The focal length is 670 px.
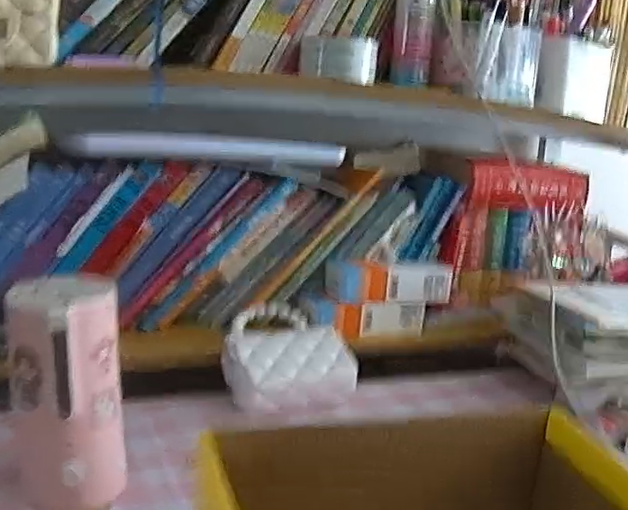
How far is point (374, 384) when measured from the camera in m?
0.747

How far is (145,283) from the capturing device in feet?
2.412

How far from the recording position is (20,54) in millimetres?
562

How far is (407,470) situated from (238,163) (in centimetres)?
44.3

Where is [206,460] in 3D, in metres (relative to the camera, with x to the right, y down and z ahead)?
(-0.058, 0.108, 0.344)

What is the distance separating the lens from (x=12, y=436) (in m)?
0.565

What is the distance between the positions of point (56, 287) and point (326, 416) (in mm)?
309

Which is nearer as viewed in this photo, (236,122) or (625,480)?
(625,480)

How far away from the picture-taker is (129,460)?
54.5 centimetres

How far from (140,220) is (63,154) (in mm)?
113

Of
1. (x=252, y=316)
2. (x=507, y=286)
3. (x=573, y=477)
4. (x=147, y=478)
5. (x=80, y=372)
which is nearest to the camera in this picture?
(x=573, y=477)

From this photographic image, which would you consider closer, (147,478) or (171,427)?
(147,478)

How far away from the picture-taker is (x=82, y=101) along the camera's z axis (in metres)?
0.702

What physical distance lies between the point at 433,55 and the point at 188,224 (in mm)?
344

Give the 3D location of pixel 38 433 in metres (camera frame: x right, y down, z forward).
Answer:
(-0.200, 0.121, 0.443)

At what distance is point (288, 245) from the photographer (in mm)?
790

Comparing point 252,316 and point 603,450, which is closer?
point 603,450

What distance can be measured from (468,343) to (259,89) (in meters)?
0.410

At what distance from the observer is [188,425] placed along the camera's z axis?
2.031 feet

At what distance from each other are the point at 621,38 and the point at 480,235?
1.186 feet

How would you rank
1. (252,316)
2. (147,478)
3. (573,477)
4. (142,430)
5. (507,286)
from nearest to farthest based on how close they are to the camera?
(573,477)
(147,478)
(142,430)
(252,316)
(507,286)

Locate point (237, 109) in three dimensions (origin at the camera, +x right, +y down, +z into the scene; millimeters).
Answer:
(-92, -178, 801)

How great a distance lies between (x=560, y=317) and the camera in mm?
693
